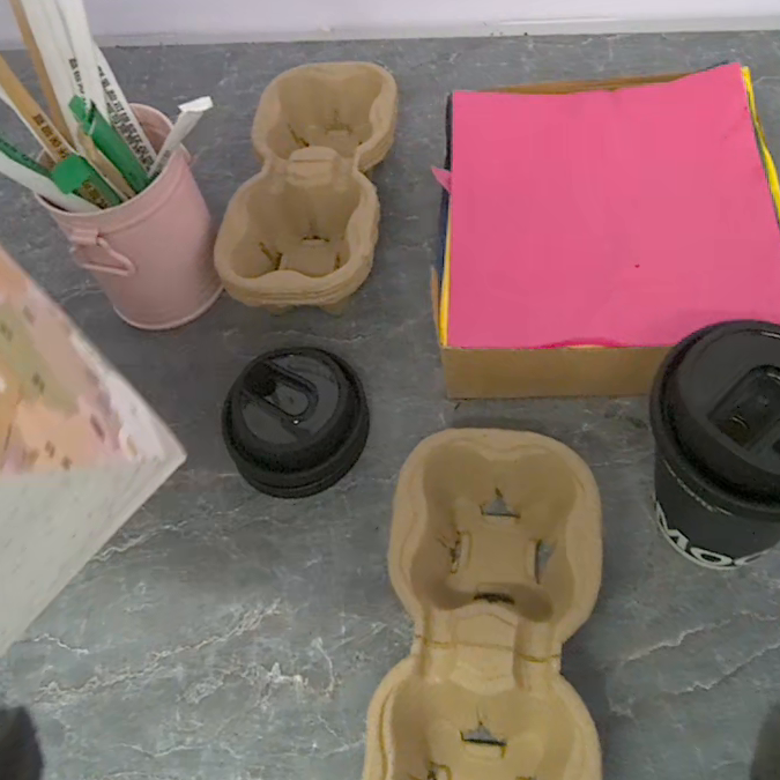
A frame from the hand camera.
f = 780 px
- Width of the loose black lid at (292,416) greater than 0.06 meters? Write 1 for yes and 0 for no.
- 1
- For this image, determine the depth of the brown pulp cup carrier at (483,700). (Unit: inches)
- The camera is 14.5 inches from the brown pulp cup carrier at (483,700).
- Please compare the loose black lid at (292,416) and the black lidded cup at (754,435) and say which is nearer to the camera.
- That's the black lidded cup.
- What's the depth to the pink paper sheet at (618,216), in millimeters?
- Maybe 497 millimeters.
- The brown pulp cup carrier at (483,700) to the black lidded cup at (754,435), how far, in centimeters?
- Around 16.9 centimeters, point to point.
